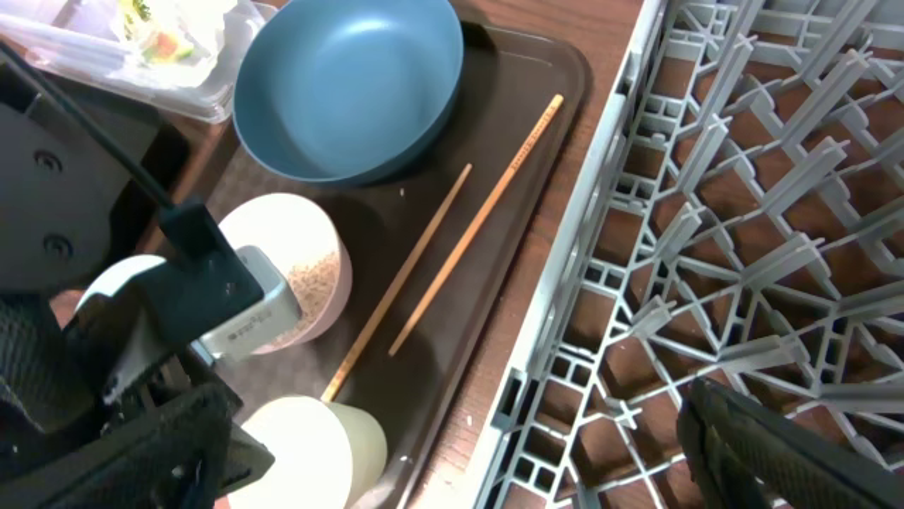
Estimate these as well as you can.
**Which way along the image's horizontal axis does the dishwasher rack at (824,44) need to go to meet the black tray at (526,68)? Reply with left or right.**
left

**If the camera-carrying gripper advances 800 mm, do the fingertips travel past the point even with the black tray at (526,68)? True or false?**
true

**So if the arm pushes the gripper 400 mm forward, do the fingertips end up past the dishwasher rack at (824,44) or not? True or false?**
true

